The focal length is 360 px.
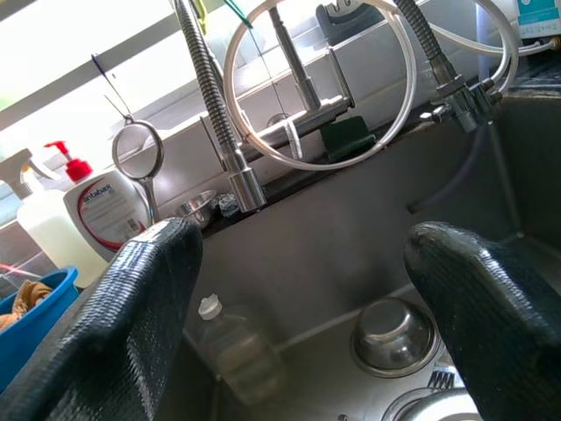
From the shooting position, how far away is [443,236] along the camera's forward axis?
0.082 m

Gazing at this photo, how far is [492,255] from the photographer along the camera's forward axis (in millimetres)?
68

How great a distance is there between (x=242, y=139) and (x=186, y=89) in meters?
0.167

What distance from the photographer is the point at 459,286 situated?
2.93 inches

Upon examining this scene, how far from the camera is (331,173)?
46.1 centimetres

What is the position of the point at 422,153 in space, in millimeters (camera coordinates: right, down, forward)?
(184, -75, 461)

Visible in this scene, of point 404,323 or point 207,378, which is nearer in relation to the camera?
point 404,323

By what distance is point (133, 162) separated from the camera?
1.620 ft

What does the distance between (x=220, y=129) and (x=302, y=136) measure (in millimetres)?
197

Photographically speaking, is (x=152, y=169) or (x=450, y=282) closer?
(x=450, y=282)

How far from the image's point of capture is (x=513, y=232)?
20.02 inches

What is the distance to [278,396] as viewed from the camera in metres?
0.481

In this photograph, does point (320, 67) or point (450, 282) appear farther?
point (320, 67)

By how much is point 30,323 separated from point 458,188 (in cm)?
52.6

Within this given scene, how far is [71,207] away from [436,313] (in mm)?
487

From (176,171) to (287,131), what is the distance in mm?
183

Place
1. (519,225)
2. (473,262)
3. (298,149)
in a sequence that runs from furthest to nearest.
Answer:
(519,225), (298,149), (473,262)

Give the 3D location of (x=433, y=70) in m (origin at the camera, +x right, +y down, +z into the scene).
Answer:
(0.141, -0.129, 0.325)

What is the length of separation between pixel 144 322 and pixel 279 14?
445 mm

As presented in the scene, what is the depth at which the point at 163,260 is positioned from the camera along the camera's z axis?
0.075 meters

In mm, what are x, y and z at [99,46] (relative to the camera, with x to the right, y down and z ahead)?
(-247, -221, 477)

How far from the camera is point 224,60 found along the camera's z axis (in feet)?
1.434

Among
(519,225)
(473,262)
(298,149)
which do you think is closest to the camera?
(473,262)
